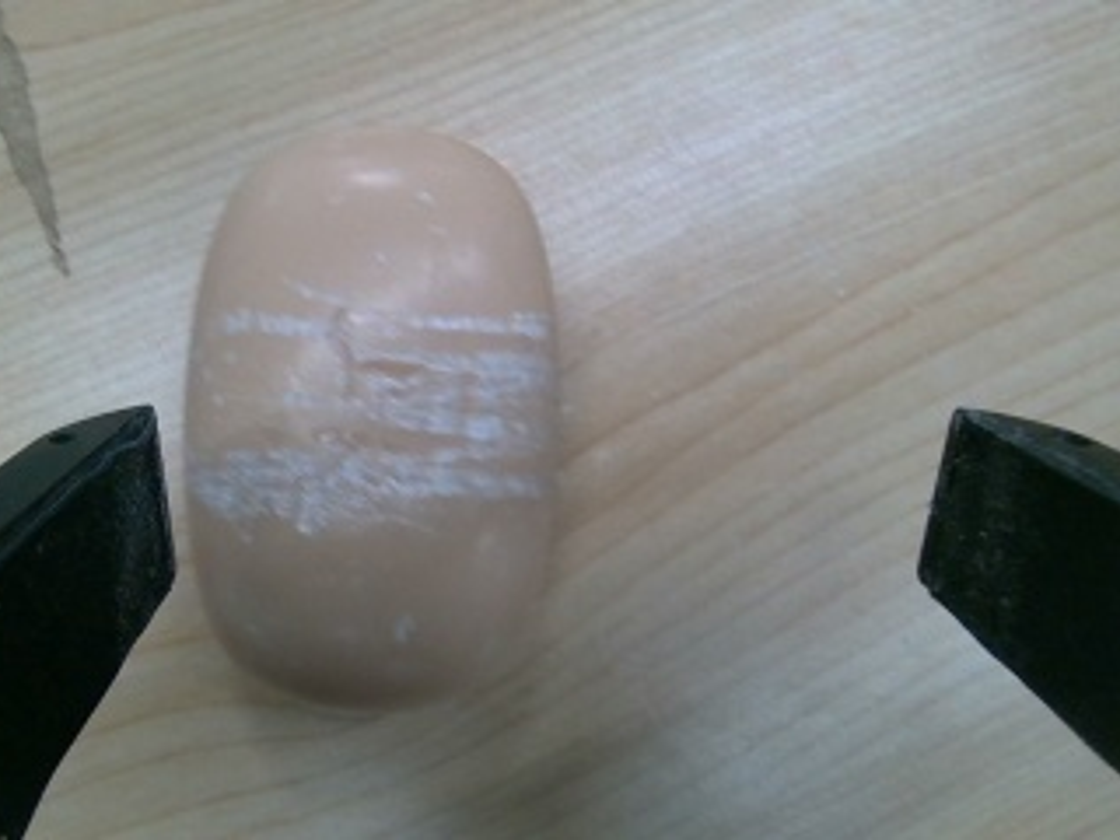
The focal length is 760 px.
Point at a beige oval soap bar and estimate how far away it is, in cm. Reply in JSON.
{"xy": [376, 397], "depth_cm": 11.1}
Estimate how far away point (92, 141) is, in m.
0.136
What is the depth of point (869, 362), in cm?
13.7
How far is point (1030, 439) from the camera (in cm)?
7.7
